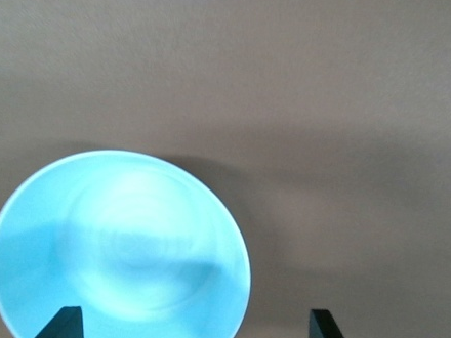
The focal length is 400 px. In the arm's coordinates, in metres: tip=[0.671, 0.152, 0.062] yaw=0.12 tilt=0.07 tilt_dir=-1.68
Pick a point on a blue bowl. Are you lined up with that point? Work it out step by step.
Blue bowl: at (119, 270)
Where the gripper would land: (206, 264)
Error right in the picture ≈ -0.049 m
Error up in the picture ≈ -0.005 m
Picture right, in the arm's axes = (cos(yaw), sin(yaw)) = (cos(0.12), sin(0.12)) = (0.993, 0.120)
Picture up, in the arm's axes = (-sin(yaw), cos(yaw)) = (-0.120, 0.993)
Move = error right * picture right + error up * picture up = -0.049 * (0.993, 0.120) + (-0.005) * (-0.120, 0.993) = (-0.048, -0.011) m
New position = tip + move = (0.671, 0.152) + (-0.048, -0.011) = (0.623, 0.141) m
Distance to move = sqrt((-0.048)^2 + (-0.011)^2) = 0.049 m
Lined up (within 0.02 m)? 0.049 >= 0.02, so no
